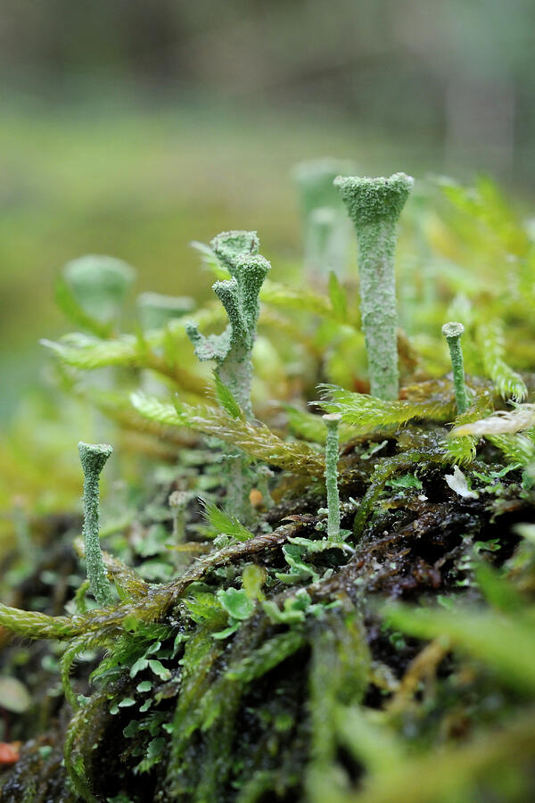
1. The feathery moss frond near (234,434) — depth (m)? Format: JSON
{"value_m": 0.060}
2. Find the distance between the lichen podetium near (236,341) and the feathery moss frond near (234,434). Measure in m. Format: JSON
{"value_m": 0.006}
3. how long the lichen podetium near (236,341) in real life
Measure in m. Format: JSON
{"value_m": 0.017}
